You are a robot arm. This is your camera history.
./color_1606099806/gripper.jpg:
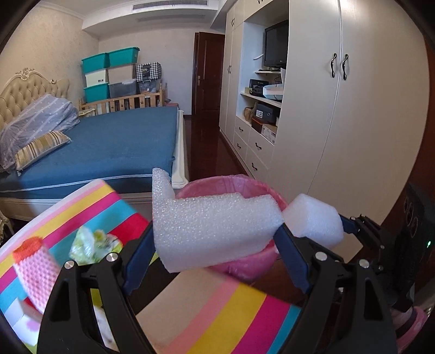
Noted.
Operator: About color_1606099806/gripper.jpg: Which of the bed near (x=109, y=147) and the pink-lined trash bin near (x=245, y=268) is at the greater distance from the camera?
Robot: bed
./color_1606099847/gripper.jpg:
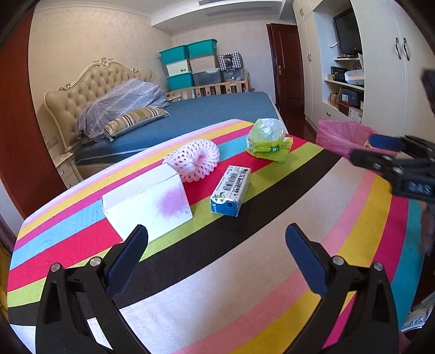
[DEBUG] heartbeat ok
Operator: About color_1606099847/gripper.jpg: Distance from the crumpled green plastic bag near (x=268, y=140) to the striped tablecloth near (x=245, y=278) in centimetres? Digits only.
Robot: 19.7
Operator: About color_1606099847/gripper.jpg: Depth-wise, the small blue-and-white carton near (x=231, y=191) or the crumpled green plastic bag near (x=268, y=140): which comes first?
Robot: small blue-and-white carton
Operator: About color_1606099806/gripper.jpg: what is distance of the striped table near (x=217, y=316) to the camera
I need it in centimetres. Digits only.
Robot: 16.8
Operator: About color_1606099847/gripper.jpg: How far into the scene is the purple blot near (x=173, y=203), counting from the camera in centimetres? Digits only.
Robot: 17.8
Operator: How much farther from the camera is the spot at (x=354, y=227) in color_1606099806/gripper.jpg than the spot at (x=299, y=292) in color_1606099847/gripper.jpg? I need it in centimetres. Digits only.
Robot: 4.5
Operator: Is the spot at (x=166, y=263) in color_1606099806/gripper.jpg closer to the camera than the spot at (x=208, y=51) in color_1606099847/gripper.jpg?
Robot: Yes
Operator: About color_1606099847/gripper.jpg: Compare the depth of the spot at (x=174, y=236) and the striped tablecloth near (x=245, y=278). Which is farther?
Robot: spot at (x=174, y=236)
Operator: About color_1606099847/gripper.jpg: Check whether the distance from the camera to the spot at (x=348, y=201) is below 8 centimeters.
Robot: No
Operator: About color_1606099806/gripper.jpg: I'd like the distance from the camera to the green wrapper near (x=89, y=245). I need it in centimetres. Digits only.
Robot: 16.6
